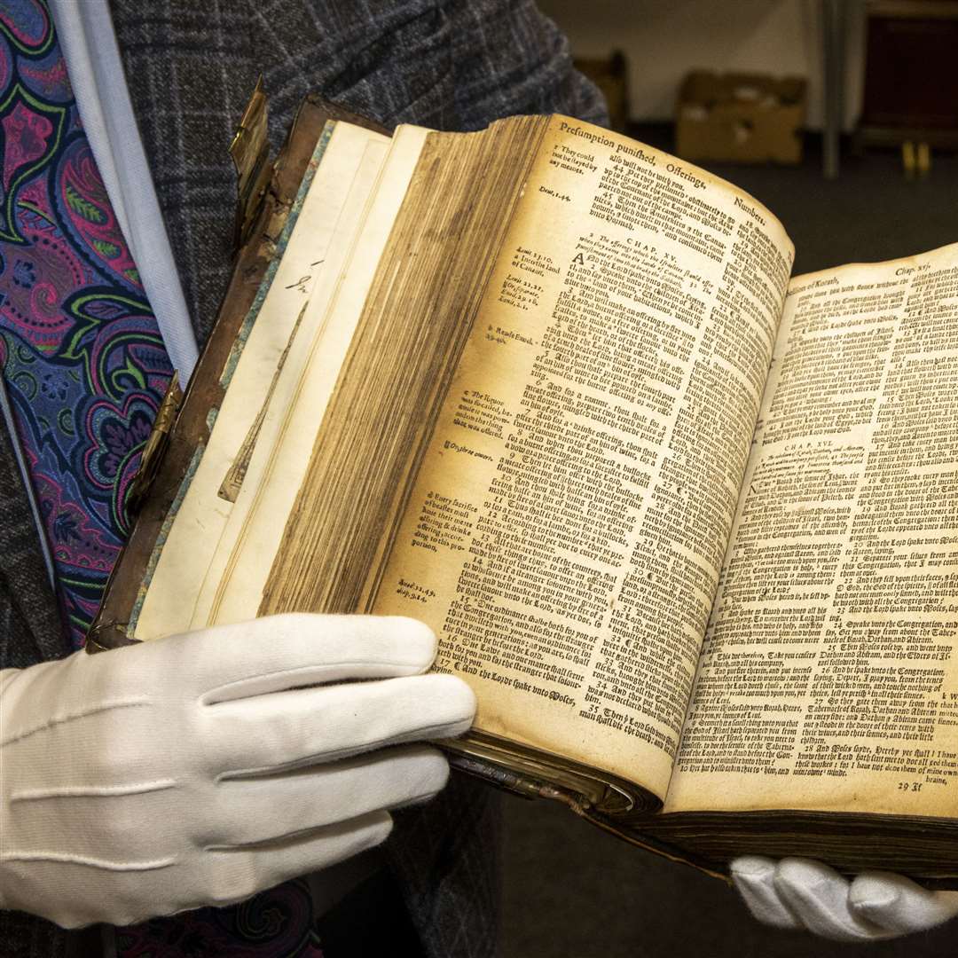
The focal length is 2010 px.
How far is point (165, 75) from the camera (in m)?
0.74
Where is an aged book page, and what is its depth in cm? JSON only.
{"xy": [597, 451], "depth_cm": 68.6}
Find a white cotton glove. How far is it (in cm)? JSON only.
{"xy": [841, 901], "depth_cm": 73.9}
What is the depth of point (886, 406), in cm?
72.6
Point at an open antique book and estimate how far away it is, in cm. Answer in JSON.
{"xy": [722, 498], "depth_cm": 71.8}
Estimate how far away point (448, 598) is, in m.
0.67
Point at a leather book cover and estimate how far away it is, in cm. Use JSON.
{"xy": [223, 342], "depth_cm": 69.3}
